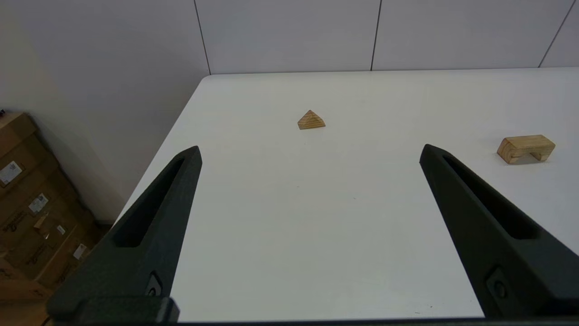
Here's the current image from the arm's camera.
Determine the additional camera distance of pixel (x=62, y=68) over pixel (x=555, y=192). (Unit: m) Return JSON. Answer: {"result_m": 0.344}
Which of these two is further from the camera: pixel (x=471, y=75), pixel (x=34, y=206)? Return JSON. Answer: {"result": "pixel (x=34, y=206)"}
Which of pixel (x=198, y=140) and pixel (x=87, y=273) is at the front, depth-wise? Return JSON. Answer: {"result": "pixel (x=87, y=273)"}
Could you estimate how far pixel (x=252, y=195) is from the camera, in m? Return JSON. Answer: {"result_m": 0.403}
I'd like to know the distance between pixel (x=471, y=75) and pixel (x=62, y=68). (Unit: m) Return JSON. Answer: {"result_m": 1.009}
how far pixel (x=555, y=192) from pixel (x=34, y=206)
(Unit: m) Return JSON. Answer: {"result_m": 1.304}
